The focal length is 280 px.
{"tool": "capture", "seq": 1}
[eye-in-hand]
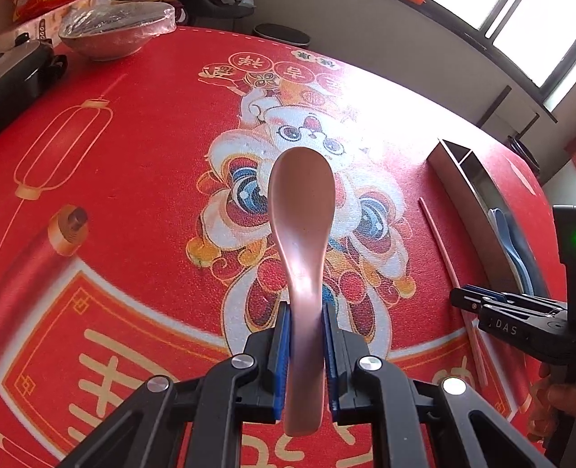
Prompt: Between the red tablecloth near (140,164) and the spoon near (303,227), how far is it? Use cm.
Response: Estimated: 17.5 cm.

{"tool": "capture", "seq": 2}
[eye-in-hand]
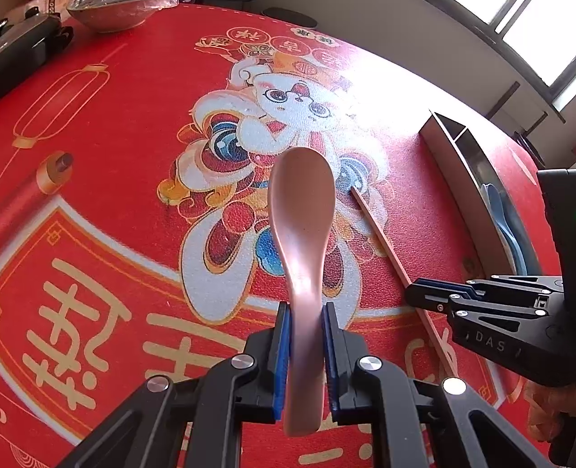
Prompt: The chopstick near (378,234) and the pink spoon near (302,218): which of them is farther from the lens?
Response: The chopstick is the more distant one.

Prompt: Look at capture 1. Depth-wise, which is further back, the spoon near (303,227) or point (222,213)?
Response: Point (222,213), it's more distant.

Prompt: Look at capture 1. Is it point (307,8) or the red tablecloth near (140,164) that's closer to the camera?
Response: The red tablecloth near (140,164) is in front.

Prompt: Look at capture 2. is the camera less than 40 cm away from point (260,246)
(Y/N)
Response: Y.

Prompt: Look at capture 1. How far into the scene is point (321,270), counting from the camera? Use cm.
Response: 12.9 cm or so.

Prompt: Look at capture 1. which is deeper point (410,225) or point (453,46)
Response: Point (453,46) is deeper.

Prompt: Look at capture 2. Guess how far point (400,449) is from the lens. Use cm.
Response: I'd estimate 4.3 cm.

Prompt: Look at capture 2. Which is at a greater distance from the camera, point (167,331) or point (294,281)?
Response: It's point (167,331).

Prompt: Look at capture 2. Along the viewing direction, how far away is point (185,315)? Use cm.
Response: Looks like 15.5 cm.

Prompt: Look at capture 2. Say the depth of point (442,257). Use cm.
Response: About 24.0 cm.

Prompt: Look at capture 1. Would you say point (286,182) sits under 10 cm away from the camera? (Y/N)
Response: N.

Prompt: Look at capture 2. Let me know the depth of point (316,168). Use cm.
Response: Roughly 14.5 cm from the viewpoint.

